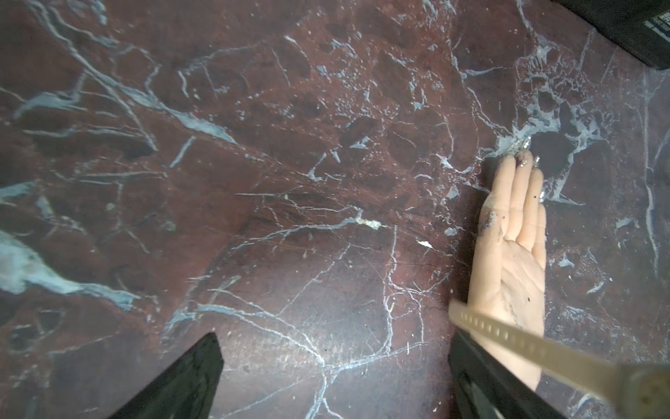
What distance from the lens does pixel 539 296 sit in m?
0.185

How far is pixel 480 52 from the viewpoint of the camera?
0.699 ft

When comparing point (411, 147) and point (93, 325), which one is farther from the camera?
point (411, 147)

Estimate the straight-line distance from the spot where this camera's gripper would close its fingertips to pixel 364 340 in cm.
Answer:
9.5

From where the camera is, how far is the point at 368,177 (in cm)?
17.9

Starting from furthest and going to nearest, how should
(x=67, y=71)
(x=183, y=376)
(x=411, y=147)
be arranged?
1. (x=411, y=147)
2. (x=67, y=71)
3. (x=183, y=376)

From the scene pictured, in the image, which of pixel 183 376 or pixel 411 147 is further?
pixel 411 147

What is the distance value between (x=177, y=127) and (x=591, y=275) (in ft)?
1.378

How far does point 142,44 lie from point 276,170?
0.099 meters

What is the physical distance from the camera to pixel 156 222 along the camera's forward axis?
13.7cm

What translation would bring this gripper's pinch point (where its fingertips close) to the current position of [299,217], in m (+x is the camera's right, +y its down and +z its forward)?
(-0.024, -0.045, 0.067)

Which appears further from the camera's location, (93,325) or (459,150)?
(459,150)

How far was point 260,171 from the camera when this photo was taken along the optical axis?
155 mm

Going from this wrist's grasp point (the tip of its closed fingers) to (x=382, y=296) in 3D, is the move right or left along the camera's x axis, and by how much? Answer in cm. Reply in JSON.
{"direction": "right", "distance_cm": 3.8}

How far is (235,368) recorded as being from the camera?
150mm

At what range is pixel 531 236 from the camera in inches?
7.71

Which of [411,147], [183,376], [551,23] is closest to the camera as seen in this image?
[183,376]

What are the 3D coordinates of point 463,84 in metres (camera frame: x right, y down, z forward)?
(0.114, -0.103, 0.207)

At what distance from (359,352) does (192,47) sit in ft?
0.728

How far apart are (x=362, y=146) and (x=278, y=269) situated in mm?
103

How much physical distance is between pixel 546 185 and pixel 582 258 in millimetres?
95

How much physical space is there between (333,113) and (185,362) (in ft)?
0.503

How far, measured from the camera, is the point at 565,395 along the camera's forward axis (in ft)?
0.817

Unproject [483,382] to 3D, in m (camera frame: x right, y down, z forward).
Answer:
(0.048, 0.052, 0.075)

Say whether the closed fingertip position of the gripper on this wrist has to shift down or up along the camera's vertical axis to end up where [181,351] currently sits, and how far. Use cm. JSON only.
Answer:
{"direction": "down", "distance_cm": 3.0}

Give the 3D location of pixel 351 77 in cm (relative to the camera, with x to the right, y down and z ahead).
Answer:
(1.3, -9.2, 17.4)

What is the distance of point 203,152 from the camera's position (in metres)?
0.144
